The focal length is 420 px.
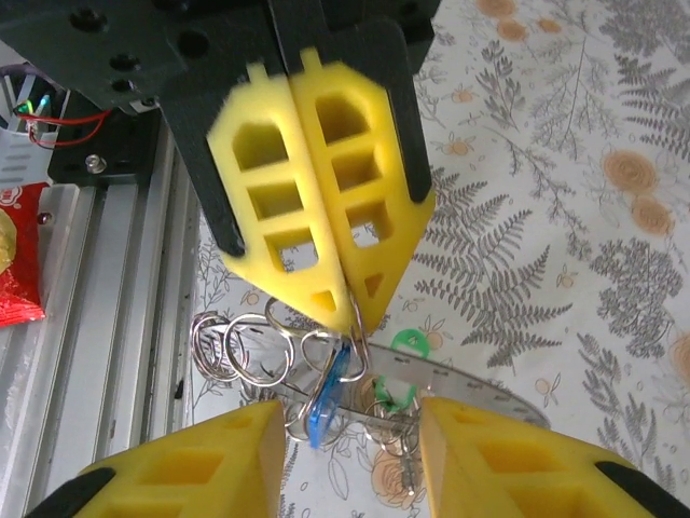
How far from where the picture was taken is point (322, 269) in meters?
0.10

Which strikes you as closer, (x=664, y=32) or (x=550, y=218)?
(x=550, y=218)

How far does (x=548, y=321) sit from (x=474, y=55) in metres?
0.25

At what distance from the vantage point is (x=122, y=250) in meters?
0.28

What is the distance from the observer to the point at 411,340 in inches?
10.00

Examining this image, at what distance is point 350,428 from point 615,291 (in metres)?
0.19

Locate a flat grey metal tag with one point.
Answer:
(475, 385)

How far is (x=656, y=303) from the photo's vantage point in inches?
10.55

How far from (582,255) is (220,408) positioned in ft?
0.82

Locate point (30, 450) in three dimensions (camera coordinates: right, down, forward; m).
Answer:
(-0.169, 0.102, 0.222)

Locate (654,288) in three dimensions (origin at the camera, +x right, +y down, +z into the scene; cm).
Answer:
(20.1, 2.0, 27.3)

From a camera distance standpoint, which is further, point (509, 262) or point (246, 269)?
point (509, 262)

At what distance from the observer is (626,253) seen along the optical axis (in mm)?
285

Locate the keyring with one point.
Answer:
(250, 352)

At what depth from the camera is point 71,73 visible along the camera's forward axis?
9.2 cm

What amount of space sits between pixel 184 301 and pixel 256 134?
204 millimetres

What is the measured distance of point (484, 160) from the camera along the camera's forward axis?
32.0 centimetres

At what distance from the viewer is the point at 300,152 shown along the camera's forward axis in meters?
0.09

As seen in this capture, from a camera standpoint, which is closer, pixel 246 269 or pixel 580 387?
pixel 246 269
